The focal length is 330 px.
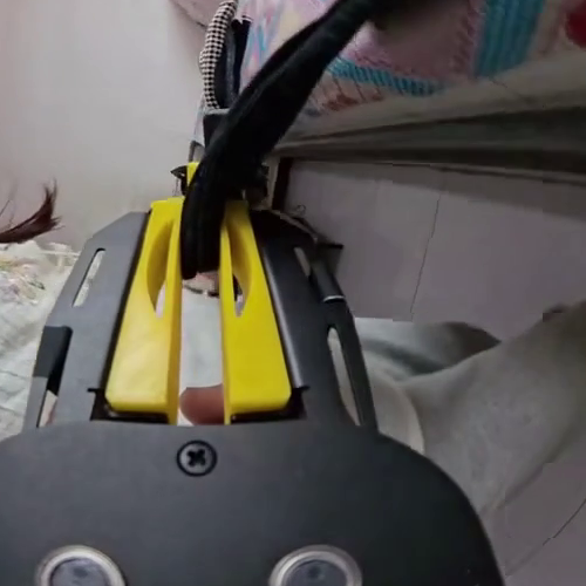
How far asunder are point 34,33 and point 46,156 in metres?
0.99

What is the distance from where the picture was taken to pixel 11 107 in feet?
5.08

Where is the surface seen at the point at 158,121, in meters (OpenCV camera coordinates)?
(-0.952, -1.245, 2.037)

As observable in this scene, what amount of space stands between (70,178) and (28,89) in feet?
2.60

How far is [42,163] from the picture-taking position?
6.116ft

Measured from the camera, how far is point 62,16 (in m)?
1.36

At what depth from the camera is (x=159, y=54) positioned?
5.836ft

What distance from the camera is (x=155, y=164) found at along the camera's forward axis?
2204mm

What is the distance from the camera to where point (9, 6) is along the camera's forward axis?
1137mm

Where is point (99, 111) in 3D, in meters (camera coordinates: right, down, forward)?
(-1.376, -1.286, 1.840)

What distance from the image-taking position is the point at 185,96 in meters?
2.01

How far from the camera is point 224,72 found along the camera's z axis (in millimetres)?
1067

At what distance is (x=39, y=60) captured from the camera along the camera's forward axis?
1.46 m

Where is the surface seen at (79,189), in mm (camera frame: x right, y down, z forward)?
(-1632, -752, 2072)

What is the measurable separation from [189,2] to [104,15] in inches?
26.21
